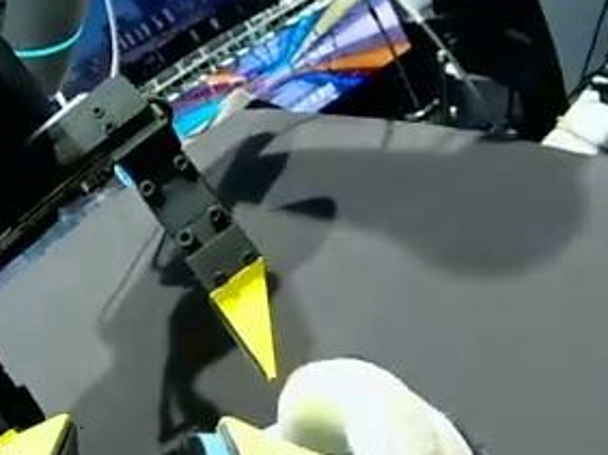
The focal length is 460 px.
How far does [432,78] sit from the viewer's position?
251.6 centimetres

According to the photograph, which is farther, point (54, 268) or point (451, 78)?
point (451, 78)

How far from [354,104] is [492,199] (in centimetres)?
246.6

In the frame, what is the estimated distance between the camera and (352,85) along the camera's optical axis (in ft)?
8.327

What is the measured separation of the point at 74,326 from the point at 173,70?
2.170 meters

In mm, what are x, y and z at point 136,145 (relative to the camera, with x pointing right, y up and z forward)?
(-53, 27, 139)

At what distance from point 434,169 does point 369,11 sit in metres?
2.351

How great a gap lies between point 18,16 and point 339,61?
2.436 metres

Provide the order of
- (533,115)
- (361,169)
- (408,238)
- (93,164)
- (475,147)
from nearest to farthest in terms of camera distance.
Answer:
(93,164) → (408,238) → (475,147) → (361,169) → (533,115)

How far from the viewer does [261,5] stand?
2406 mm

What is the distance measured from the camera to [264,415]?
24.1 cm

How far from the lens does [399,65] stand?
2474 mm

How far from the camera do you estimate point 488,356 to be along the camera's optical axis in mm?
210

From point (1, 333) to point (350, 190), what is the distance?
509 mm

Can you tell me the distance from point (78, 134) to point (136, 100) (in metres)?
0.023

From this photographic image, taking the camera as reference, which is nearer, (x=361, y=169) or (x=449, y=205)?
(x=449, y=205)

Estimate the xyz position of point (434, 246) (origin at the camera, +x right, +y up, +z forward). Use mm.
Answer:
(88, -12, 296)

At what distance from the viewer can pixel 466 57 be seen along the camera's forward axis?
53.95 inches

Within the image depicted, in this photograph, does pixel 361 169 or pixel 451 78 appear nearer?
pixel 361 169

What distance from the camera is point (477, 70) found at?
1.369 metres

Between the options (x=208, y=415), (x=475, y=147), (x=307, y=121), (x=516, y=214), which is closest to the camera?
(x=208, y=415)

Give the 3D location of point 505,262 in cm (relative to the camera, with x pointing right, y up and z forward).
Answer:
(12.2, -1.8, 25.4)

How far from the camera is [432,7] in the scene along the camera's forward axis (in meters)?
1.421
